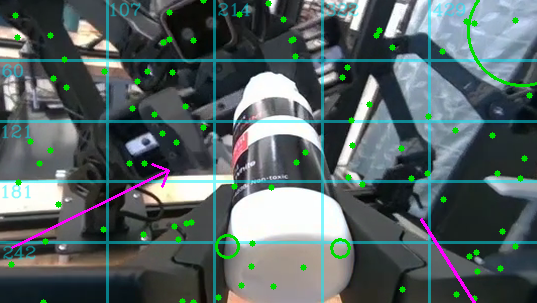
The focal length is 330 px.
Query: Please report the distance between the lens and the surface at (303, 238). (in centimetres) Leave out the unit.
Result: 7.4
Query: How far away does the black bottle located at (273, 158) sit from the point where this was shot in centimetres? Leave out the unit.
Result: 9.4
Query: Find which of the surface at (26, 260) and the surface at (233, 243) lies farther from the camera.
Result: surface at (26, 260)
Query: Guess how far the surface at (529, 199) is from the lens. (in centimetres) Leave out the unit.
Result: 124.5
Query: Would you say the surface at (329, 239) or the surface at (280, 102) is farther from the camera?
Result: surface at (280, 102)
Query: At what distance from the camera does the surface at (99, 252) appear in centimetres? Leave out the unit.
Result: 47.1
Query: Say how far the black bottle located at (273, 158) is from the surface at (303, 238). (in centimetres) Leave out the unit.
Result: 2.8
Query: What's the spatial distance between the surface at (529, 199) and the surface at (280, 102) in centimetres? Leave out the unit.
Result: 148.5
